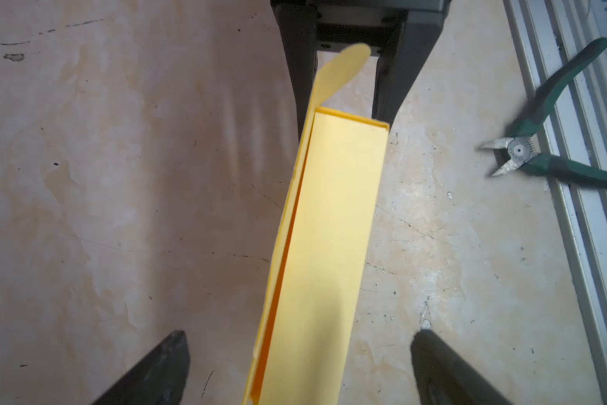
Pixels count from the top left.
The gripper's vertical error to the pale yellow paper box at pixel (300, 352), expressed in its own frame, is 0.03 meters down.
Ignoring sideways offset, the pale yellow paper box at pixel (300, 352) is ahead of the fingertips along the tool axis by 0.02 meters.
